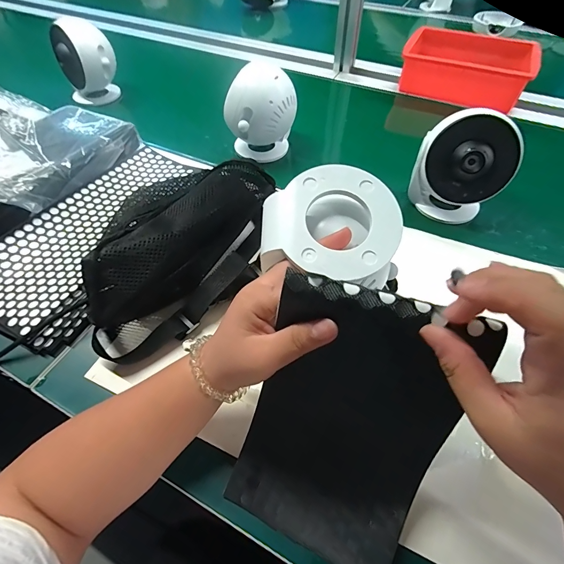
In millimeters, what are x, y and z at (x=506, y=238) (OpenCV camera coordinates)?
(314, -61, 466)

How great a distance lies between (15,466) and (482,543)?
0.36 m

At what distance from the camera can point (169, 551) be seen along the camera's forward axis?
0.44 meters

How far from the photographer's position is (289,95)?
0.50 metres

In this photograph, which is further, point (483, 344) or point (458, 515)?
point (458, 515)

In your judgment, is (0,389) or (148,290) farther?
(0,389)

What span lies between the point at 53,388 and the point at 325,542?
0.29 meters

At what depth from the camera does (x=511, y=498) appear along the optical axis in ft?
0.88

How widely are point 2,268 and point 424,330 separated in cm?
46.4

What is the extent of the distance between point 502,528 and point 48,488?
343mm

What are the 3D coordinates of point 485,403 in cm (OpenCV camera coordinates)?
(9.9, 5.9, 16.3)

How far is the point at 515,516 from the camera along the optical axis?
263mm

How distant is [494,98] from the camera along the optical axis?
2.098 feet

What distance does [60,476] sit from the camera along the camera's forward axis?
235 mm

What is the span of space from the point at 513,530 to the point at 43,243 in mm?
567

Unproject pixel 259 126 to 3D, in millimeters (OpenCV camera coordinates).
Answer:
(-33, -233, 500)

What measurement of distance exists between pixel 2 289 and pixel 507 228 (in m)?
0.66

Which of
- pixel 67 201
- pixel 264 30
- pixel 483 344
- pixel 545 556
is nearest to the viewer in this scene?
pixel 483 344

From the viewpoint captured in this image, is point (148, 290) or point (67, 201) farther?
point (67, 201)

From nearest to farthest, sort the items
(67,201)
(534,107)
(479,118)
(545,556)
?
(545,556), (479,118), (67,201), (534,107)

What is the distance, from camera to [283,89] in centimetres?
48.8

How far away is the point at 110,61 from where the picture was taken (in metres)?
0.64

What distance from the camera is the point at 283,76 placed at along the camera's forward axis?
0.49 meters
